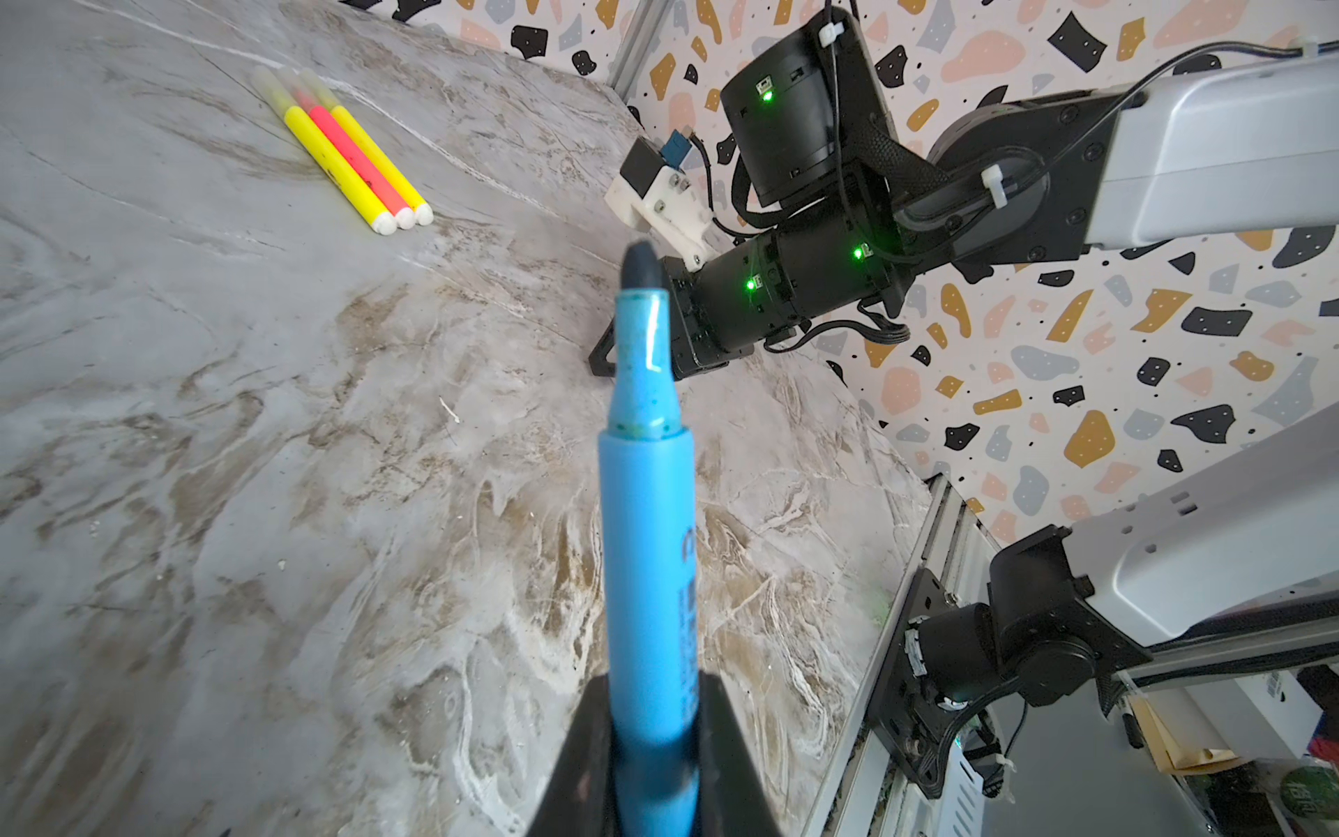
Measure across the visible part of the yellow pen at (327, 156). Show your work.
Actual span ≈ 14.3 cm
Edges: (255, 70), (391, 232)
Apparent span = √((391 - 255)² + (232 - 70)²) = 212 px
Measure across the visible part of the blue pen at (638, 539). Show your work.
Actual span ≈ 1.3 cm
Edges: (603, 541), (695, 538)
Apparent span = √((695 - 603)² + (541 - 538)²) = 92 px
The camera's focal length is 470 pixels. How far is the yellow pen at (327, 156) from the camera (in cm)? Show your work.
Distance = focal length × actual span / apparent span = 470 × 14.3 / 212 = 31.7 cm
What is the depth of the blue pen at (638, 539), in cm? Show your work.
Distance = focal length × actual span / apparent span = 470 × 1.3 / 92 = 6.6 cm
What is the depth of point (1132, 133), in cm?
18.2
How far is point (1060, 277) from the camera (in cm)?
52.6
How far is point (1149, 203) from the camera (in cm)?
19.0
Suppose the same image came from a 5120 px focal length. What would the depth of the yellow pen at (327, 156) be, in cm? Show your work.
Distance = focal length × actual span / apparent span = 5120 × 14.3 / 212 = 345.4 cm
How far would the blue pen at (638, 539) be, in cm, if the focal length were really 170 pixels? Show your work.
Distance = focal length × actual span / apparent span = 170 × 1.3 / 92 = 2.4 cm
